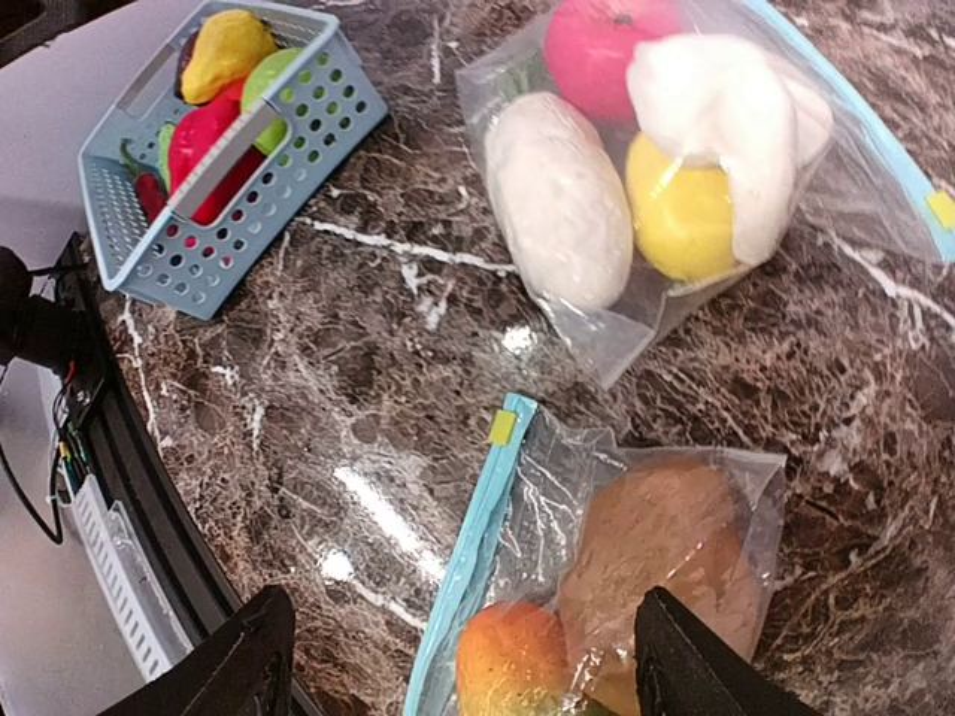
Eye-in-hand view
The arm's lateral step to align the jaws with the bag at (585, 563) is 1.6in to the right.
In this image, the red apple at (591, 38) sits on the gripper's right.
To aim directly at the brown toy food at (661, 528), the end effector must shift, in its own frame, down.
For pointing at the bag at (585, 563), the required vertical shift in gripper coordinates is down.
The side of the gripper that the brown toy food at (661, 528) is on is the right.
